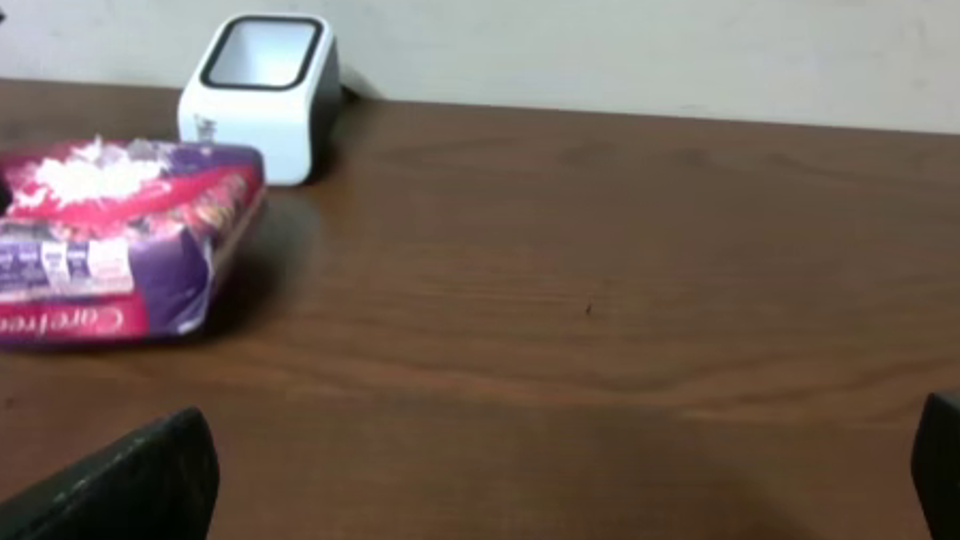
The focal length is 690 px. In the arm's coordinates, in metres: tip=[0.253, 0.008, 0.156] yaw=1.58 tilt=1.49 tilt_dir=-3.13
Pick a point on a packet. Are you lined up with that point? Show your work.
Packet: at (80, 248)
Spot straight below the gripper: below the picture
Offset right in the picture ~ -0.197 m
Offset up in the picture ~ 0.175 m
Picture right, in the arm's axes = (cos(yaw), sin(yaw)) = (cos(1.58), sin(1.58)) = (-0.009, 1.000)
Picture up, in the arm's axes = (-sin(yaw), cos(yaw)) = (-1.000, -0.009)
Move = offset right * picture right + offset up * picture up = -0.197 * (-0.009, 1.000) + 0.175 * (-1.000, -0.009) = (-0.173, -0.199) m
Goal = tip + move = (0.253, 0.008) + (-0.173, -0.199) = (0.080, -0.191) m
Distance to move = sqrt((-0.173)**2 + (-0.199)**2) = 0.264 m
Lined up (within 0.02 m)? 0.264 >= 0.02, so no
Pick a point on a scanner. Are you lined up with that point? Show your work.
Scanner: at (261, 92)
Spot straight below the gripper: below the picture
Offset right in the picture ~ -0.193 m
Offset up in the picture ~ 0.364 m
Picture right, in the arm's axes = (cos(yaw), sin(yaw)) = (cos(1.58), sin(1.58)) = (-0.009, 1.000)
Picture up, in the arm's axes = (-sin(yaw), cos(yaw)) = (-1.000, -0.009)
Move = offset right * picture right + offset up * picture up = -0.193 * (-0.009, 1.000) + 0.364 * (-1.000, -0.009) = (-0.362, -0.196) m
Goal = tip + move = (0.253, 0.008) + (-0.362, -0.196) = (-0.109, -0.188) m
Distance to move = sqrt((-0.362)**2 + (-0.196)**2) = 0.412 m
Lined up (within 0.02 m)? 0.412 >= 0.02, so no
